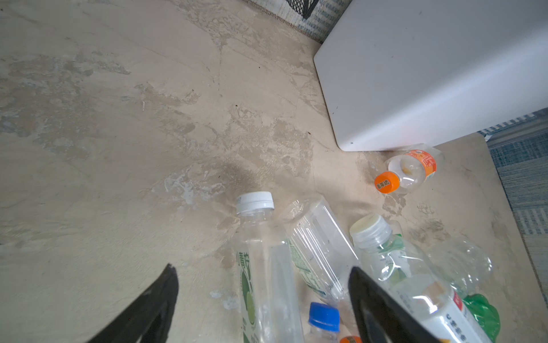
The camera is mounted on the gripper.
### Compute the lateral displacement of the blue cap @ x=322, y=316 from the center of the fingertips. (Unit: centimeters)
right 6.2 centimeters

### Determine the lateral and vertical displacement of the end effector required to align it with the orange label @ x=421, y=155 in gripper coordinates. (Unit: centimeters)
right 27.8 centimeters; down 4.6 centimeters

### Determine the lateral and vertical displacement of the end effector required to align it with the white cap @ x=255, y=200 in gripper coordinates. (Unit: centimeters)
left 0.6 centimeters; down 2.7 centimeters

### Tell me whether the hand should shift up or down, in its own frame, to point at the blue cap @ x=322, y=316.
down

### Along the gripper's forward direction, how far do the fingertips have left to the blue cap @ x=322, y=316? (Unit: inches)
1.9 inches

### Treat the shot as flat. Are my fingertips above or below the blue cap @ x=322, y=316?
above

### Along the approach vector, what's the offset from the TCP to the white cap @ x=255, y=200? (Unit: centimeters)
9.5 centimeters

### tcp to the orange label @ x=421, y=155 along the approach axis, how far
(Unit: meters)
0.240 meters

